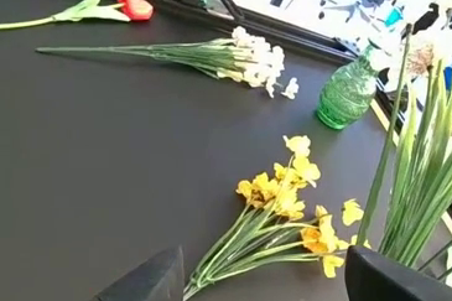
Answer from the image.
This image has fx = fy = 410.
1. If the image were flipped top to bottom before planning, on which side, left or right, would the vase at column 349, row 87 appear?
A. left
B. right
B
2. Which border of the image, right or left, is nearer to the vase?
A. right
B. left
A
